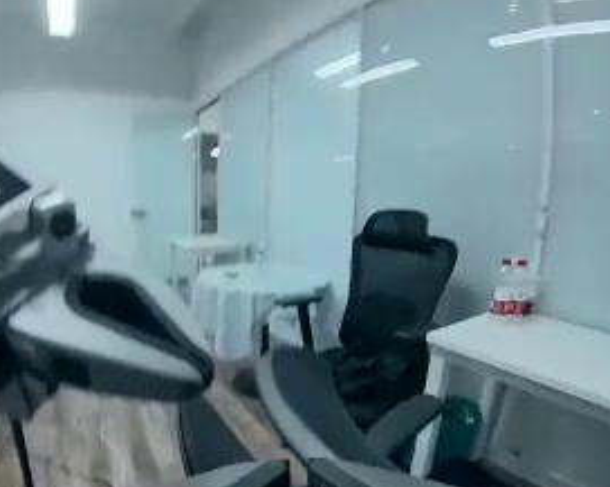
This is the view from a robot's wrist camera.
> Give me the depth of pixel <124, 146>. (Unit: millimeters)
Somewhere near 4821 mm.
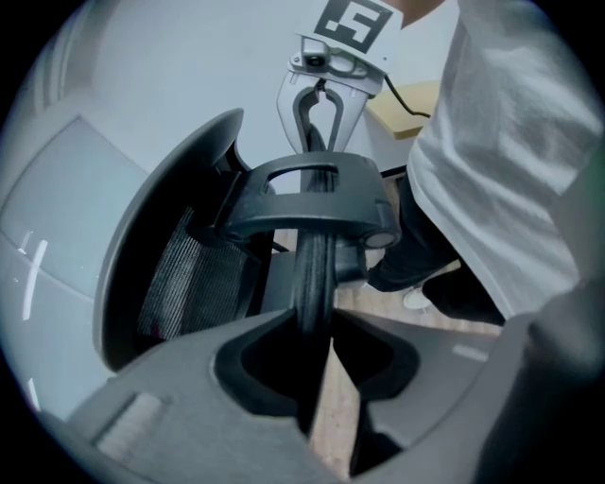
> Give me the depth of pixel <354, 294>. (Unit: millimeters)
Somewhere near 977 mm.
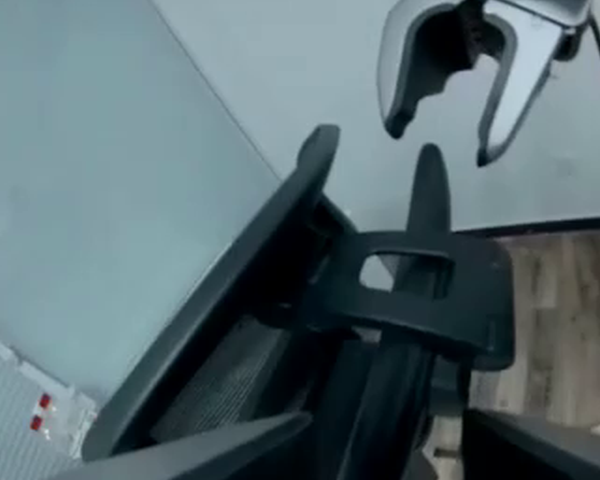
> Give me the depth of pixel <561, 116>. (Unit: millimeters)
Somewhere near 738 mm.
